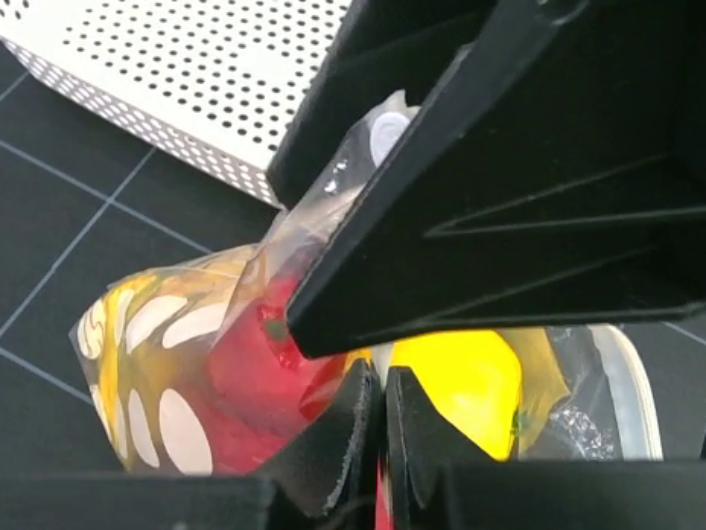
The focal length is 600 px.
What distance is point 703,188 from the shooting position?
3.61 inches

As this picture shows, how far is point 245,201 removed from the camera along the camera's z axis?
0.393m

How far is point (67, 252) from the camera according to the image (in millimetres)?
371

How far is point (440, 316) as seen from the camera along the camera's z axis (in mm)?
114

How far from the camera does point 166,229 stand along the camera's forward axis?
15.02 inches

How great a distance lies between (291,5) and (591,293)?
0.418m

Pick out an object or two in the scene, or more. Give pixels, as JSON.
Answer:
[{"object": "round red fruit", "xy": [257, 369]}]

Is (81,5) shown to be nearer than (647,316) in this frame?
No

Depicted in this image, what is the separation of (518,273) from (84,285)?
31.4 cm

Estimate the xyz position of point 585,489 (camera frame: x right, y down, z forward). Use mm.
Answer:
(13, 13, 32)

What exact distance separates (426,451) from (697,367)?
1.135ft

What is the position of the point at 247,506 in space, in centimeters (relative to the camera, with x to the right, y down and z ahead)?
(-0.6, 1.4, 3.5)

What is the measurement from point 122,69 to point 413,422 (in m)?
0.401

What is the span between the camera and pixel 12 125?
16.07 inches

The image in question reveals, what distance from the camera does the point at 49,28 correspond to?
1.427ft

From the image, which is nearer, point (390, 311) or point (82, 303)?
point (390, 311)

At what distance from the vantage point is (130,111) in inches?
14.02

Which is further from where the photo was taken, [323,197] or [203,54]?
[203,54]
